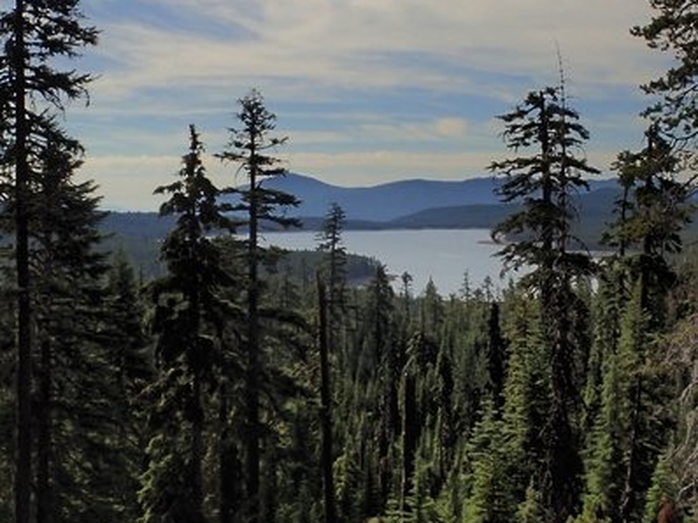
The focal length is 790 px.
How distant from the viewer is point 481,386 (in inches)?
2482

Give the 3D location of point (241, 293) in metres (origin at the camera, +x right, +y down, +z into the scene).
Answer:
(-4.08, 1.22, 30.67)

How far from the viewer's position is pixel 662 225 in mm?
14042

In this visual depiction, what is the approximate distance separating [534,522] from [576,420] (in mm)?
8640

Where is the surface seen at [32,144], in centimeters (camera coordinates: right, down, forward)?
(-658, -245, 1684)

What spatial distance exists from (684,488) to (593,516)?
360cm

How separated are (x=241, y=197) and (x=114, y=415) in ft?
35.8

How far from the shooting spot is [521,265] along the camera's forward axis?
1922 centimetres

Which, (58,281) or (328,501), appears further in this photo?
(328,501)

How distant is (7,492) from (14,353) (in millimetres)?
9414

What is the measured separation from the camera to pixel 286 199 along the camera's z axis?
949 inches

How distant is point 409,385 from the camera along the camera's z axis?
5935 centimetres

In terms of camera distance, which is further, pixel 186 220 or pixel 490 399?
pixel 490 399

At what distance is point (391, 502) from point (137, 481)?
1687 centimetres

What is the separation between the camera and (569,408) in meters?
20.4

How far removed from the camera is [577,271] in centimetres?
1889

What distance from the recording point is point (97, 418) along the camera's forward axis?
2408 centimetres

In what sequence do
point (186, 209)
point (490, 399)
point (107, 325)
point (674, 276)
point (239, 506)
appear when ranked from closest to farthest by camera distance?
1. point (674, 276)
2. point (186, 209)
3. point (239, 506)
4. point (107, 325)
5. point (490, 399)

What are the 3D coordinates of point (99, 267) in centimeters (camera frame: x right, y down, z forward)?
(-815, 18, 2653)

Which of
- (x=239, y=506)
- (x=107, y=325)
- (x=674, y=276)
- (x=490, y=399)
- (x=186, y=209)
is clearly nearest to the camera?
(x=674, y=276)

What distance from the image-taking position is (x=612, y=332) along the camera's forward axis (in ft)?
175

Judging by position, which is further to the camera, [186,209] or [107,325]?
[107,325]

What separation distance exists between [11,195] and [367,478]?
44838mm
